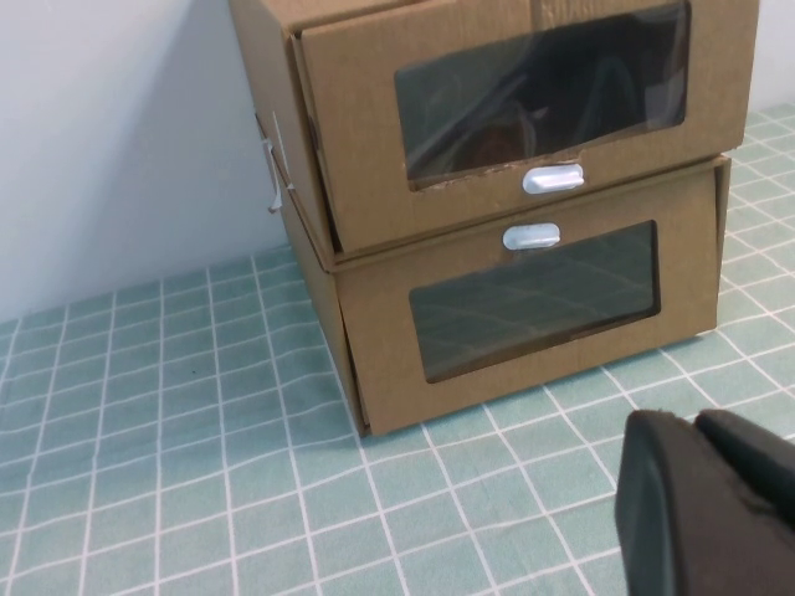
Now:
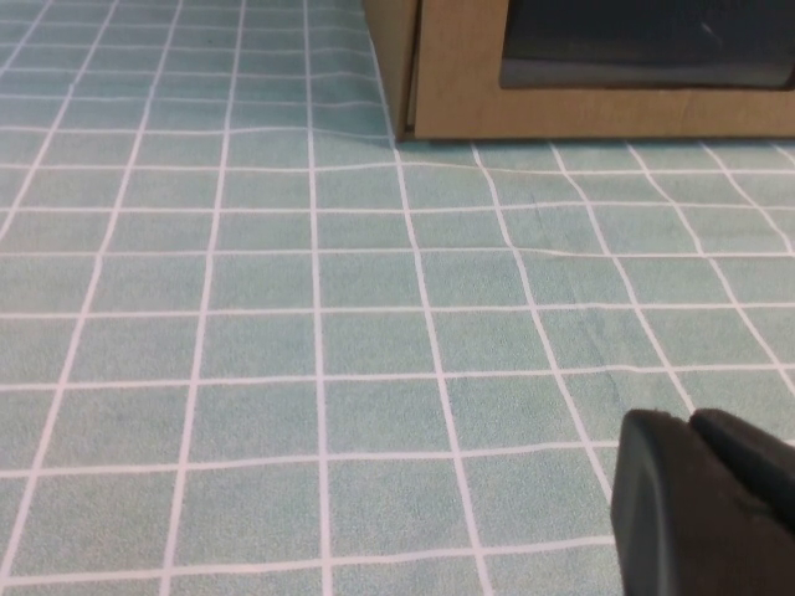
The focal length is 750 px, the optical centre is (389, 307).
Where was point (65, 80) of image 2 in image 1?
[87, 453]
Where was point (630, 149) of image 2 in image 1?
[545, 390]
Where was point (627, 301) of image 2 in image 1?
[566, 559]
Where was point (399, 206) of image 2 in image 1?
[374, 509]
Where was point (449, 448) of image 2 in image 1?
out of view
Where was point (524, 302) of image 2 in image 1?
[488, 585]
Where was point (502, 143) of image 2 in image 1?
[444, 414]
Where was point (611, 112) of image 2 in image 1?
[521, 372]
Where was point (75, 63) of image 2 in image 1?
[91, 431]
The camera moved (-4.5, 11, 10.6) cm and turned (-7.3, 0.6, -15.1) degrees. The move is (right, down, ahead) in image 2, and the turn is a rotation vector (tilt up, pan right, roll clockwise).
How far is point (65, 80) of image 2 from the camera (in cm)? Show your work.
Same point in image 1: (87, 453)
Lens distortion: small
Without the rotation = (87, 453) rotated by (7.3, -0.6, 15.1) degrees = (66, 273)
Shift in y = 273 - 80 = 193 px
Pixels from centre = 273 - 307 = -34 px
Depth = (focal length * move down - pixels from centre * move ahead) / shift = (750 * 11 - (-34) * 10.6) / 193 = (8250 - (-360.4)) / 193 = 8610.4 / 193 = 44.6 cm
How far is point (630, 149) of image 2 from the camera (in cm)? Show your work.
Same point in image 1: (545, 390)
Lens distortion: small
Without the rotation = (545, 390) rotated by (7.3, -0.6, 15.1) degrees = (521, 331)
Shift in y = 331 - 149 = 182 px
Pixels from centre = 331 - 307 = 24 px
Depth = (focal length * move down - pixels from centre * move ahead) / shift = (750 * 11 - 24 * 10.6) / 182 = (8250 - 254.4) / 182 = 7995.6 / 182 = 43.9 cm
